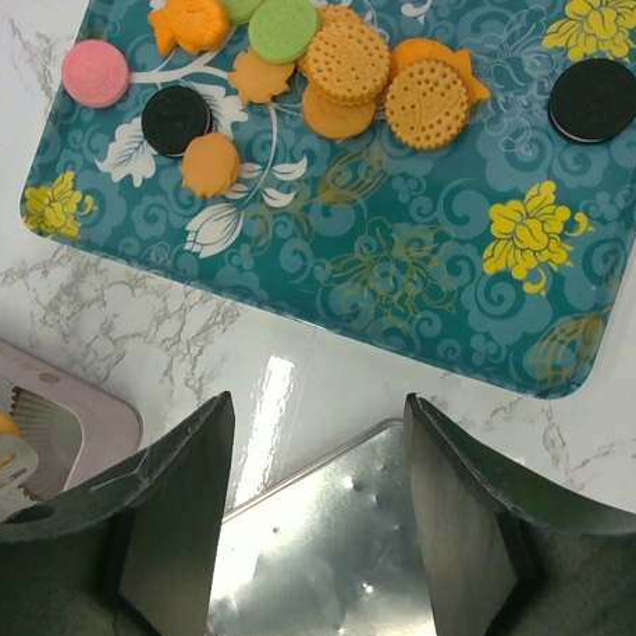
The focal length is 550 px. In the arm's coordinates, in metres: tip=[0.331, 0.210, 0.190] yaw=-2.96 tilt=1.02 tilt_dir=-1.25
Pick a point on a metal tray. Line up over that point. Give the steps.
Metal tray: pixel (320, 585)
Spot straight below the gripper: (387, 409)
Gap right in the image ≈ -0.041 m
Gap up in the image ≈ -0.101 m
Image right, in the arm's axes = (cos(yaw), sin(yaw)) = (cos(-2.96), sin(-2.96)) = (-0.984, -0.181)
Image up, in the arm's axes = (-sin(yaw), cos(yaw)) = (0.181, -0.984)
Move = gap right * image right + gap up * image up = -0.041 * (-0.984, -0.181) + (-0.101) * (0.181, -0.984) = (0.022, 0.107) m
Goal = tip + move = (0.331, 0.210) + (0.022, 0.107) = (0.353, 0.317) m
Length of the move = sqrt(0.022^2 + 0.107^2) = 0.109 m
Lined up already (within 0.02 m)? 0.109 >= 0.02, so no
